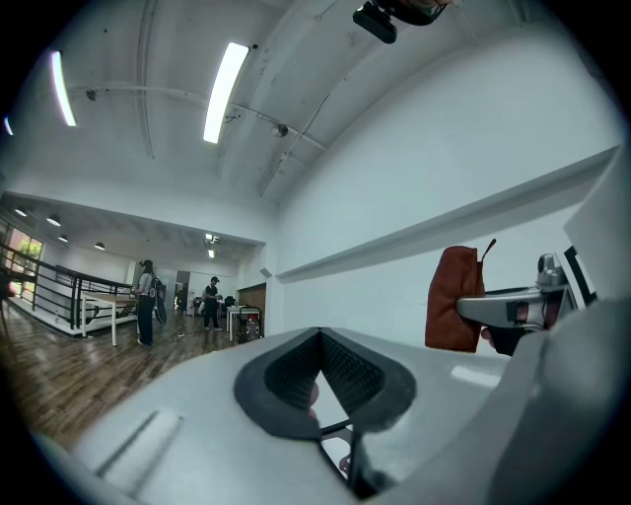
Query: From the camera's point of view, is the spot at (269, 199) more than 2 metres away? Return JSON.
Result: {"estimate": true}
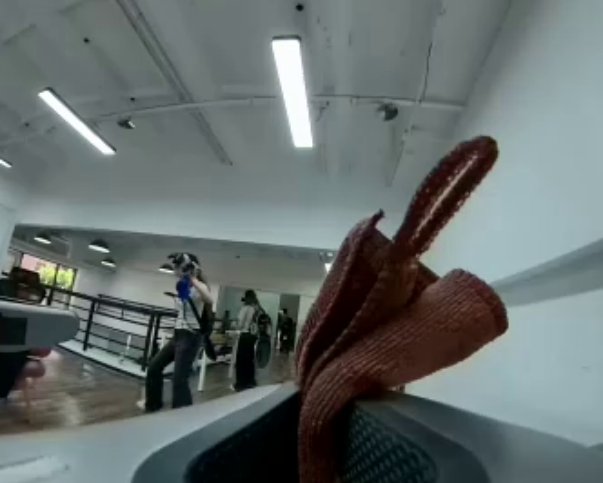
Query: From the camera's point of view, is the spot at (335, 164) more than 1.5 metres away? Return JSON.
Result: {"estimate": true}
